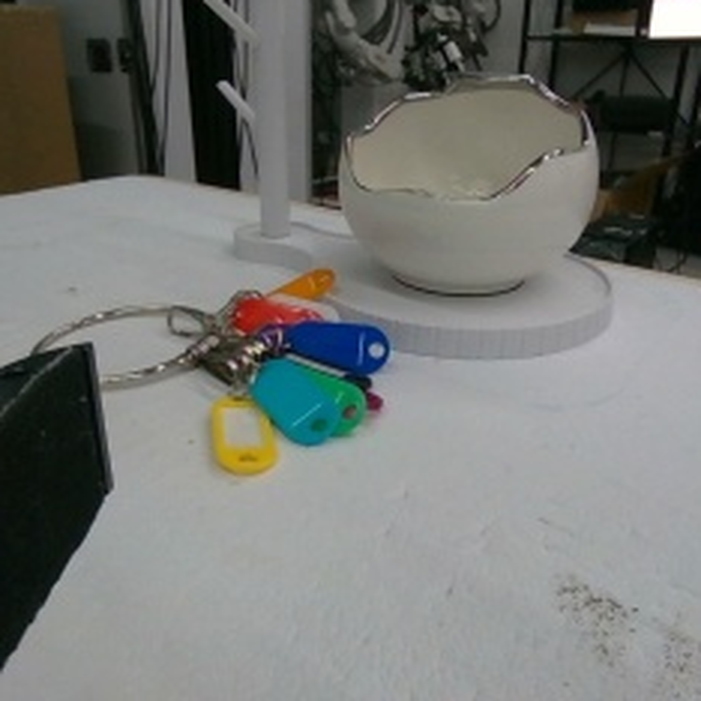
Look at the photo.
Q1. Width of the white egg-shaped bowl please. Tell me briefly.
A1. Close to 12.4 centimetres.

Q2. depth of the white egg-shaped bowl
Answer in a sentence.
A2. It's 37.6 centimetres away.

